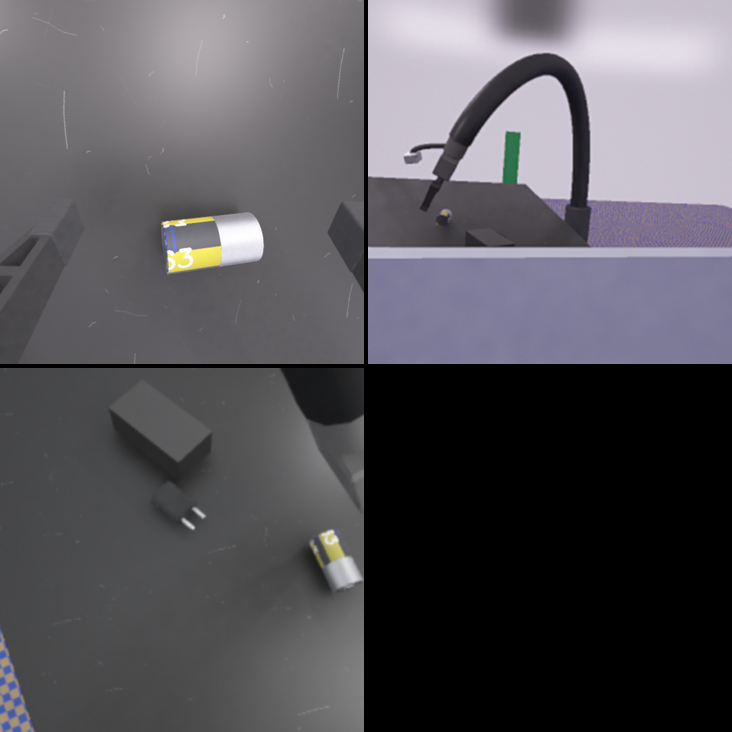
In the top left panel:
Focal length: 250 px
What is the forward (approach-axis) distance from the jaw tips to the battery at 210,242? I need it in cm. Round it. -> 2 centimetres
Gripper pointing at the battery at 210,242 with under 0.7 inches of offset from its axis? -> no
